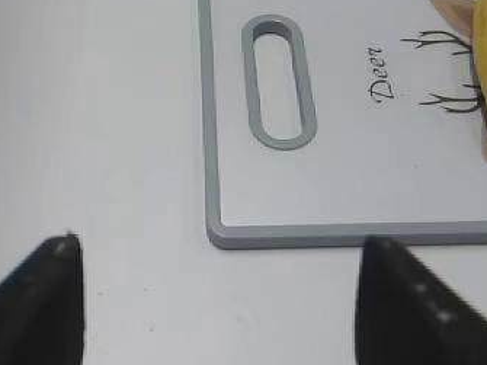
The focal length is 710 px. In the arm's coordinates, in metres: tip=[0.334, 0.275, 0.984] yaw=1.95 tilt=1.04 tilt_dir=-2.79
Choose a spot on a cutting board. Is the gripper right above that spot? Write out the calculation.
Cutting board: at (387, 151)
Going straight down, the gripper lands: below the image
Error right in the image ≈ 0.115 m
Error up in the image ≈ 0.190 m
Image right, in the arm's axes = (cos(yaw), sin(yaw)) = (cos(1.95), sin(1.95)) = (-0.370, 0.929)
Image up, in the arm's axes = (-sin(yaw), cos(yaw)) = (-0.929, -0.370)
Move = error right * image right + error up * image up = 0.115 * (-0.370, 0.929) + 0.190 * (-0.929, -0.370) = (-0.219, 0.037) m
Target = tip + move = (0.334, 0.275) + (-0.219, 0.037) = (0.115, 0.312) m
Length of the move = sqrt((-0.219)^2 + 0.037^2) = 0.222 m
Lined up (within 0.02 m)? 0.222 >= 0.02, so no
